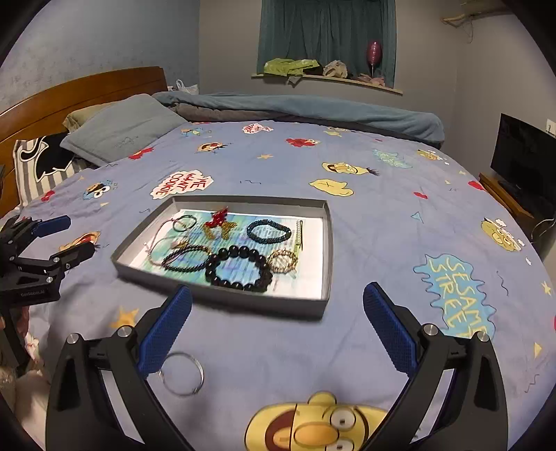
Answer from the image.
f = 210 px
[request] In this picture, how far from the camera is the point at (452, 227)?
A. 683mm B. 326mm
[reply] B
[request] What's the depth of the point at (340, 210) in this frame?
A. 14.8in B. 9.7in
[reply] A
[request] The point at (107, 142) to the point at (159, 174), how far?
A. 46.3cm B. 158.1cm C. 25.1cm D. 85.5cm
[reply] A
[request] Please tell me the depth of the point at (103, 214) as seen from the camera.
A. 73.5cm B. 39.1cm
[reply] B
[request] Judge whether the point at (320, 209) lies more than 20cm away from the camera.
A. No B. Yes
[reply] B
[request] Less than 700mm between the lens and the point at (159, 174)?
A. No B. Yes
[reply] B
